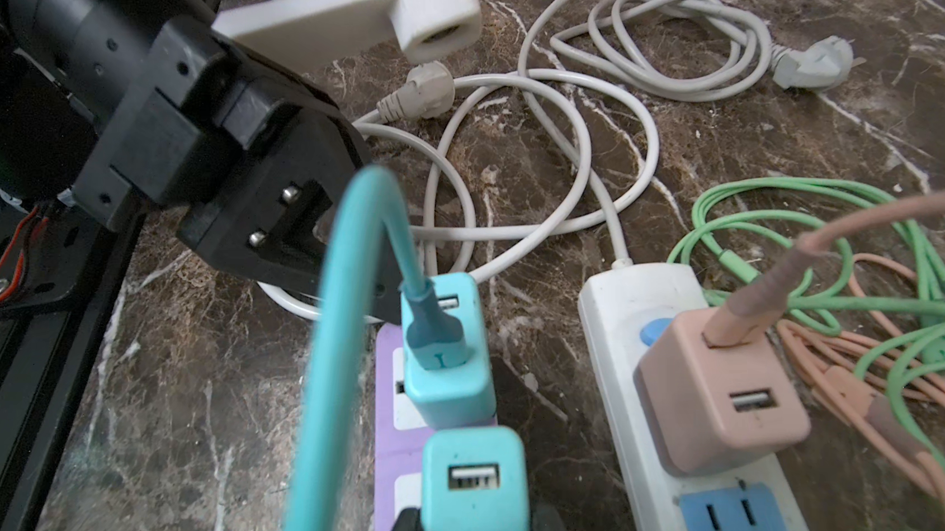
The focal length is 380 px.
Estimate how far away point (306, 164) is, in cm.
13.0
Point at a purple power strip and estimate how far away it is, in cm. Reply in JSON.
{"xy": [398, 445], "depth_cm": 14.1}
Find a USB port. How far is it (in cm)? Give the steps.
Pixel: (469, 477)
Endpoints: (448, 478), (498, 476)
Size in pixels = √((498 − 448)² + (478 − 476)²) = 50 px
Actual size ≈ 1.2 cm
Distance = focal length × actual size ÷ size in pixels = 380 × 1.2 ÷ 50 = 9.1 cm
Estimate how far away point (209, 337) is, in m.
0.21
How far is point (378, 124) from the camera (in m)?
0.25
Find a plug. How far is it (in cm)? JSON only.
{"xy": [722, 405], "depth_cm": 10.3}
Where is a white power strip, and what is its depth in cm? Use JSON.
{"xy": [697, 517], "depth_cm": 13.2}
